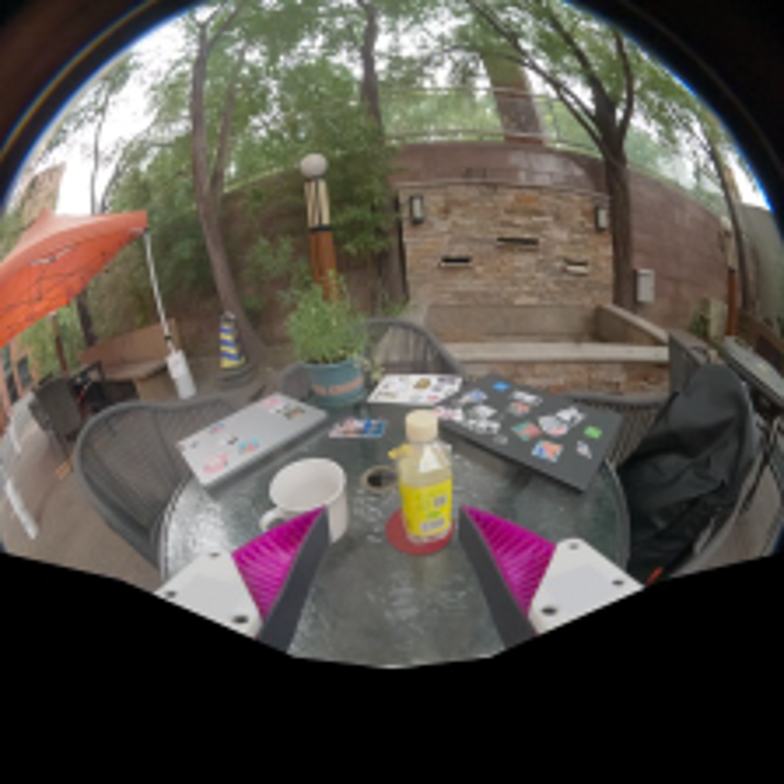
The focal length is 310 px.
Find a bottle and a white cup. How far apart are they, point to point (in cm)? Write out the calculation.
Bottle: at (425, 460), depth ≈ 29.6 cm
White cup: at (302, 484), depth ≈ 39.0 cm
Difference across the image ≈ 16.6 cm
Depth difference = 39.0 - 29.6 = 9.4 cm
Distance = √(difference across the image² + depth difference²) = √(16.6² + 9.4²) = 19.1 cm
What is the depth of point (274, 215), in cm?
251.5
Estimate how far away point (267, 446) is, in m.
0.55
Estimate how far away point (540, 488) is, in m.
0.41
